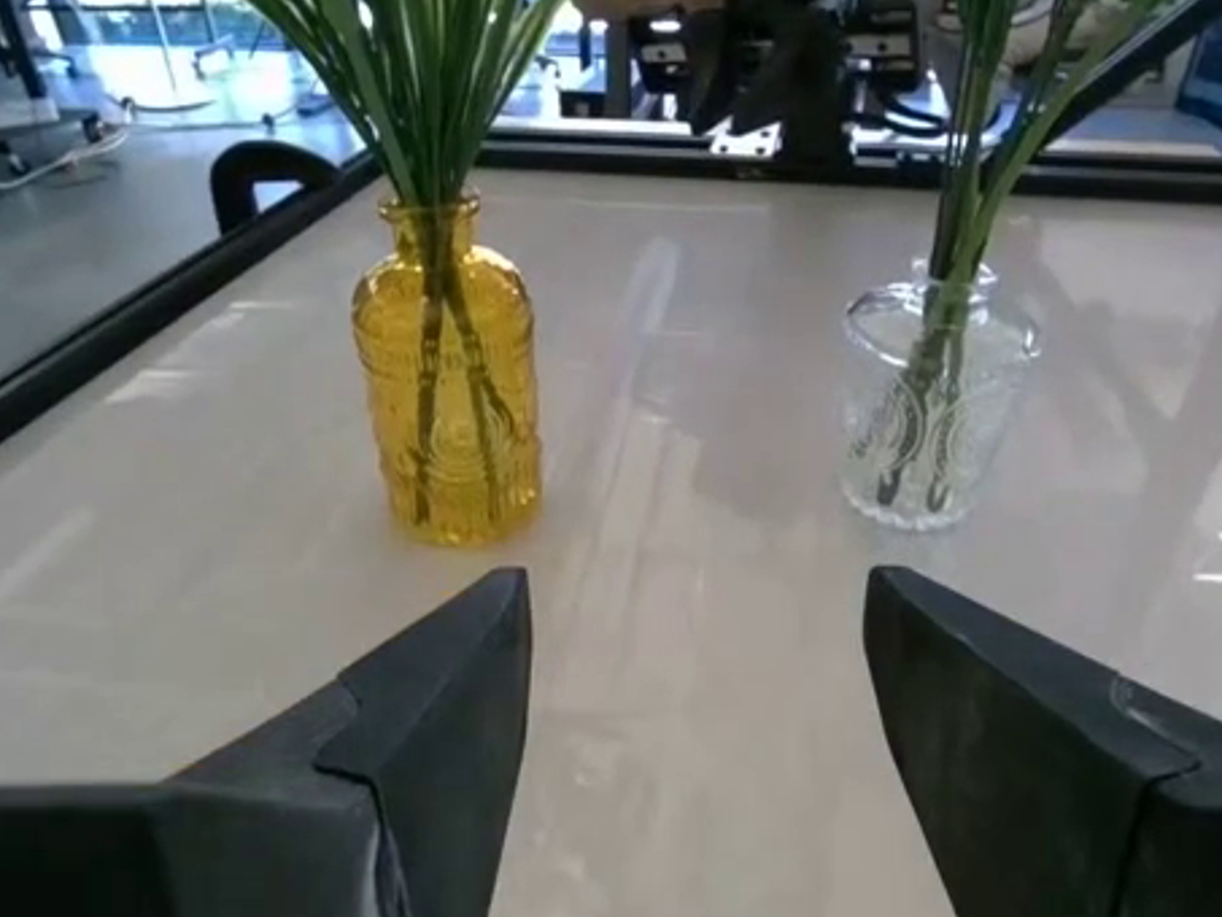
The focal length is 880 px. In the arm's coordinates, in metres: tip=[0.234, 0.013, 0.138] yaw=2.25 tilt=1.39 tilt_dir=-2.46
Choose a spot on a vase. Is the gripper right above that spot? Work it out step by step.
Vase: pixel (438, 300)
Going straight down, the gripper lands: below the image
Offset right in the image ≈ -0.073 m
Offset up in the image ≈ 0.201 m
Image right, in the arm's axes = (cos(yaw), sin(yaw)) = (cos(2.25), sin(2.25)) = (-0.628, 0.778)
Image up, in the arm's axes = (-sin(yaw), cos(yaw)) = (-0.778, -0.628)
Move = offset right × image right + offset up × image up = -0.073 × (-0.628, 0.778) + 0.201 × (-0.778, -0.628) = (-0.111, -0.183) m
Goal = tip + move = (0.234, 0.013) + (-0.111, -0.183) = (0.123, -0.170) m
Distance to move = √((-0.111)² + (-0.183)²) = 0.214 m
Lined up (within 0.02 m)? 0.214 ≥ 0.02, so no
